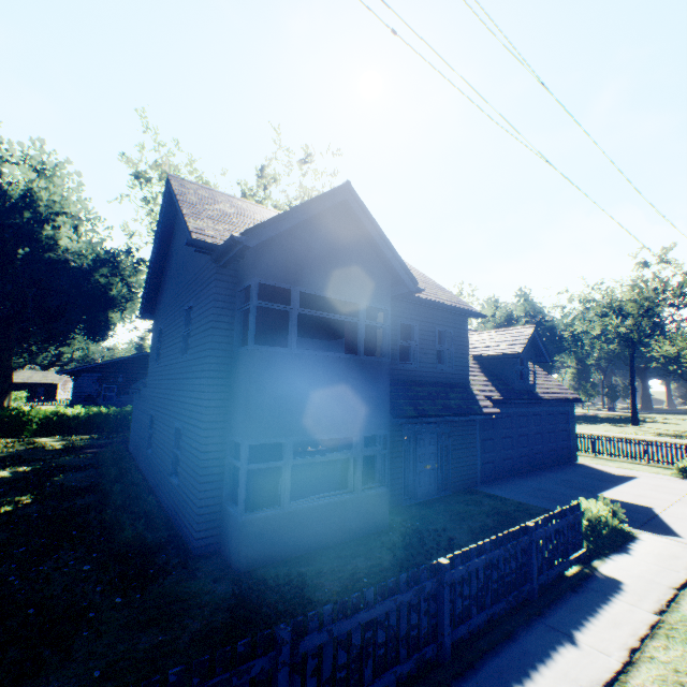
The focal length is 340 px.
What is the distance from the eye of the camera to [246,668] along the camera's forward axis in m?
3.17

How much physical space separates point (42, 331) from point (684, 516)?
4520cm

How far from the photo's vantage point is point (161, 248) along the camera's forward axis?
14.4 metres

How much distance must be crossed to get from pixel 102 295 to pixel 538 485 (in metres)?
37.0

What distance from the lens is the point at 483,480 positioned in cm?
1392

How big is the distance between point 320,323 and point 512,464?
10746mm

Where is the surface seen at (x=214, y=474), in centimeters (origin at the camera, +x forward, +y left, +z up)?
(780, 294, -299)

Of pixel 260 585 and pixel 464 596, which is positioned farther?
pixel 260 585

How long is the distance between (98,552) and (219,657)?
21.0 ft

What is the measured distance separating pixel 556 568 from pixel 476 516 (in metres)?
3.56

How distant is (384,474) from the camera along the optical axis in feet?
30.8

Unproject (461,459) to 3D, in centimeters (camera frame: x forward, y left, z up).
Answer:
(1311, -449, -444)

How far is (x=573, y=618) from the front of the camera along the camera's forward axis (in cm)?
553

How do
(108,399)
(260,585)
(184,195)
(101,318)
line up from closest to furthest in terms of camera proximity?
(260,585) < (184,195) < (101,318) < (108,399)

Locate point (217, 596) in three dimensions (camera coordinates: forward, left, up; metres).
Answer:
(6.05, 2.22, -4.45)

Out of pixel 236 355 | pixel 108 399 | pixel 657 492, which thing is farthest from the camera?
pixel 108 399

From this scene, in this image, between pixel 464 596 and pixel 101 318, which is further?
pixel 101 318

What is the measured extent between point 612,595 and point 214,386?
8804 millimetres

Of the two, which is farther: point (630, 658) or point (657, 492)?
point (657, 492)

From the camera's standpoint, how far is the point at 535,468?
1645 centimetres

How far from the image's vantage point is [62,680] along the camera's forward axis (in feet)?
14.0

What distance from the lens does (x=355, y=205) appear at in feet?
29.1

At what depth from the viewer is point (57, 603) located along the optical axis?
5.74m
